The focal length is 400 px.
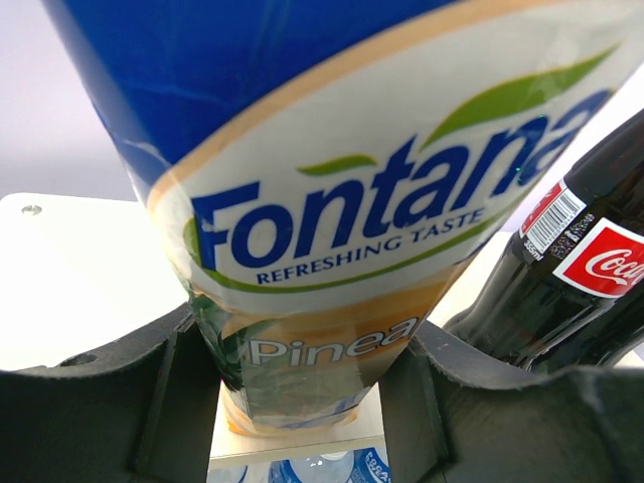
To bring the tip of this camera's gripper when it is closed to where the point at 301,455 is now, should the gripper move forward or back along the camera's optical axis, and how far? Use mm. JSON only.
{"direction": "forward", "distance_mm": 52}

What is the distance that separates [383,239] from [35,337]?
0.228 m

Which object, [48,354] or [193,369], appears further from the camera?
[48,354]

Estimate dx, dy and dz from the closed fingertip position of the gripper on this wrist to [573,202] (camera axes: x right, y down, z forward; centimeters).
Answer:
(12.4, -3.7, 3.3)

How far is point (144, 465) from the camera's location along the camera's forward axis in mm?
75

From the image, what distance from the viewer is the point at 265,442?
0.659 ft

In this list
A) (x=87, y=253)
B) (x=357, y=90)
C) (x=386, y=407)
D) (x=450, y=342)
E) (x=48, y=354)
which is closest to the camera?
(x=357, y=90)

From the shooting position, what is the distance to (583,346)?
10.21 inches

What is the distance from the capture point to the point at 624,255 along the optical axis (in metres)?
0.173

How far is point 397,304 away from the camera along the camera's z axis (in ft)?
0.253

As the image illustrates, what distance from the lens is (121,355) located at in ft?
0.255

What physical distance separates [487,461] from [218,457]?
173 millimetres

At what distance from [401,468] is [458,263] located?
0.059m

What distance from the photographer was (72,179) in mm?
311

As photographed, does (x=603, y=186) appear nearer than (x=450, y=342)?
No

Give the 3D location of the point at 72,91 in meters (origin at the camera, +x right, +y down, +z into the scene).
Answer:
(-0.173, -0.107, 0.272)

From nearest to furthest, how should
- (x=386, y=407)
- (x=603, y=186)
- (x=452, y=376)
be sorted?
1. (x=452, y=376)
2. (x=386, y=407)
3. (x=603, y=186)

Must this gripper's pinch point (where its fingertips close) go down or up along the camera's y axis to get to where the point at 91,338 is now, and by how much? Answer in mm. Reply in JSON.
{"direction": "down", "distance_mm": 36}

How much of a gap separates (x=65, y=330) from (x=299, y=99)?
0.769 ft

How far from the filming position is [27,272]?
23.9 cm

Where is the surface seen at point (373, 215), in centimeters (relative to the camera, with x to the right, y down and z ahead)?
(0.8, -0.4, 5.6)

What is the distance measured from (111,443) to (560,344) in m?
0.283

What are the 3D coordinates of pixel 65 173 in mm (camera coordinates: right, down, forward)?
(-199, -55, 305)

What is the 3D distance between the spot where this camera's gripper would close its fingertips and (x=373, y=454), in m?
0.263

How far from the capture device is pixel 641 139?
0.545 ft

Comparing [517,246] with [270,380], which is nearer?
[270,380]

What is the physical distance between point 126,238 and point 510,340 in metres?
0.262
